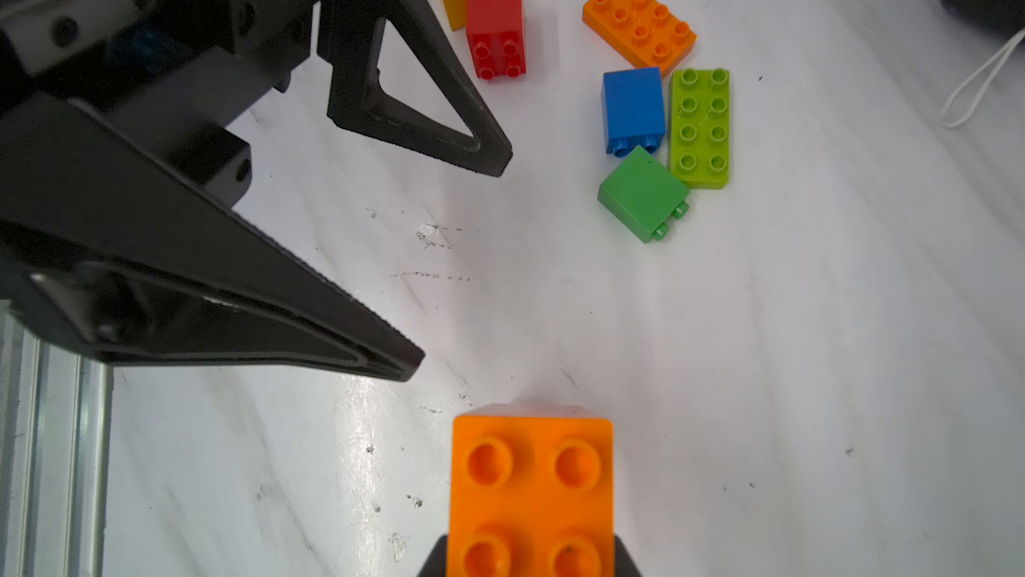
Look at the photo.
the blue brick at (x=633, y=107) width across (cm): 3
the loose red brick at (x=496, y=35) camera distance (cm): 22
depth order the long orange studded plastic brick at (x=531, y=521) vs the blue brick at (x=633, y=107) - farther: blue brick
